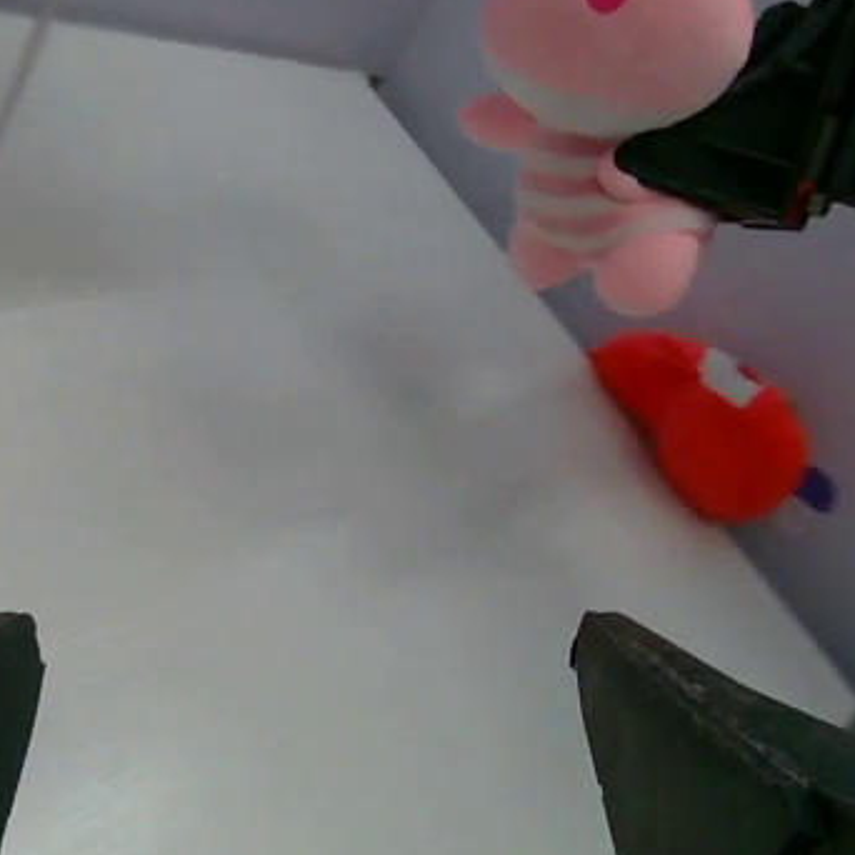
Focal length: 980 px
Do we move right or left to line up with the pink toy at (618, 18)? right
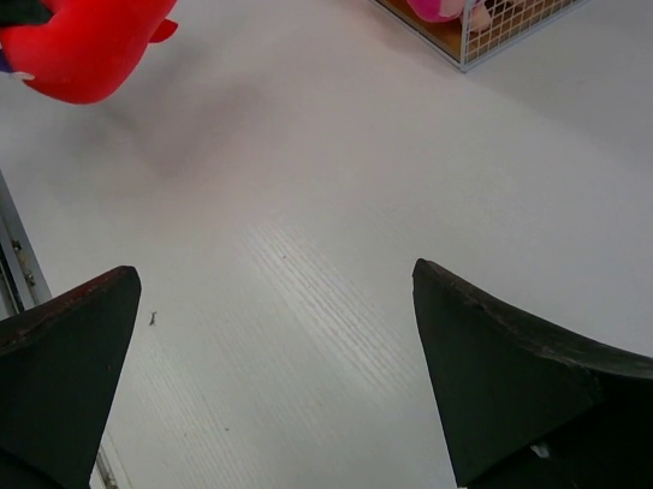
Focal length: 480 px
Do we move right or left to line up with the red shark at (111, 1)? left
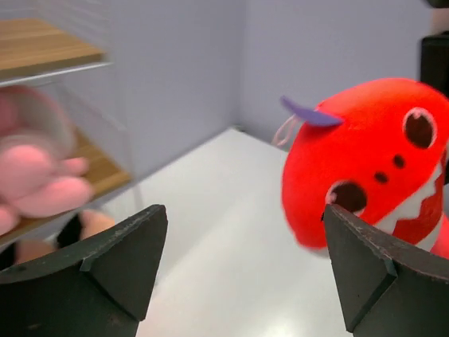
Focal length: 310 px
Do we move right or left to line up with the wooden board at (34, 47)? left
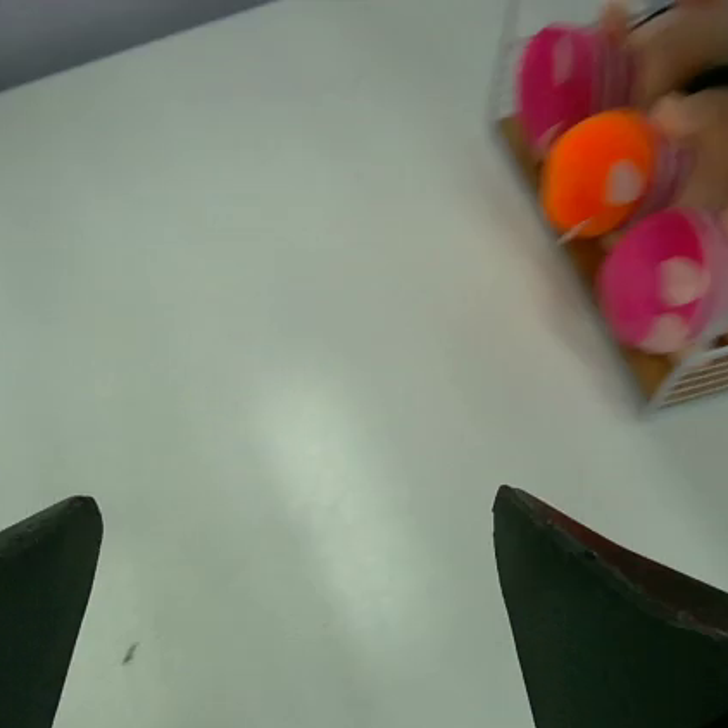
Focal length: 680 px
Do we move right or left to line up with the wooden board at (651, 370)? right
